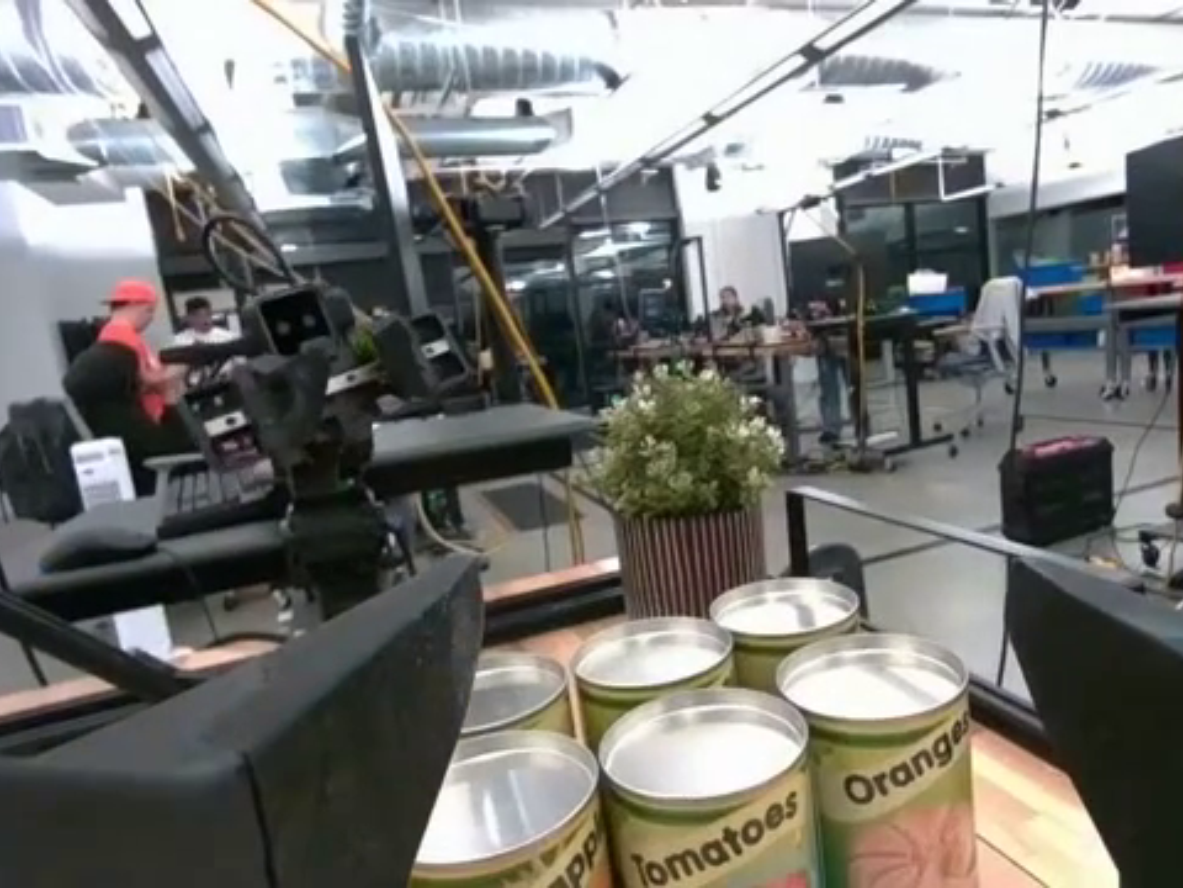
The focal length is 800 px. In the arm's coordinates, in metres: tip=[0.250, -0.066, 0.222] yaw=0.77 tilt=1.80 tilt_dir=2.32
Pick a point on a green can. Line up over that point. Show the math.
Green can: at (664, 654)
Where the gripper would land: below the picture
Offset right in the picture ≈ -0.028 m
Offset up in the picture ≈ 0.211 m
Picture right, in the arm's axes = (cos(yaw), sin(yaw)) = (cos(0.77), sin(0.77)) = (0.718, 0.696)
Picture up, in the arm's axes = (-sin(yaw), cos(yaw)) = (-0.696, 0.718)
Move = offset right * picture right + offset up * picture up = -0.028 * (0.718, 0.696) + 0.211 * (-0.696, 0.718) = (-0.167, 0.132) m
Target = tip + move = (0.250, -0.066) + (-0.167, 0.132) = (0.083, 0.066) m
Distance to move = sqrt((-0.167)^2 + 0.132^2) = 0.213 m
Lined up before the move (within 0.02 m)? 0.213 >= 0.02, so no
